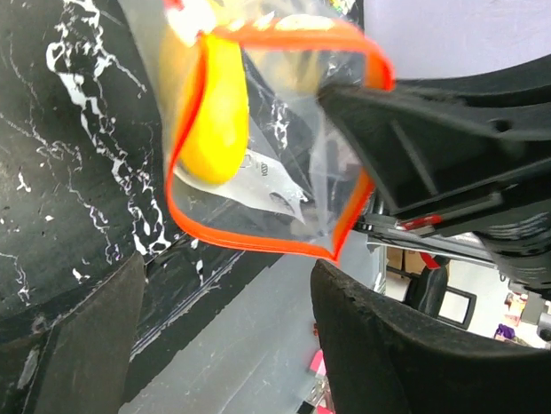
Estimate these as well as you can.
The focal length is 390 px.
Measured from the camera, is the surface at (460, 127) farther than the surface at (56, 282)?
No.
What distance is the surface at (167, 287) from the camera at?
Roughly 41.0 cm.
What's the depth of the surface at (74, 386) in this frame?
Roughly 7.9 cm.
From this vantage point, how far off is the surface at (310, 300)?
Roughly 70.8 cm.
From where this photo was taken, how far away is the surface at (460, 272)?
Roughly 227.6 cm.
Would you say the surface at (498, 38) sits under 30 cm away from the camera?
No.
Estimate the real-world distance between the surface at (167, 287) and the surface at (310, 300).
Roughly 35.8 cm.
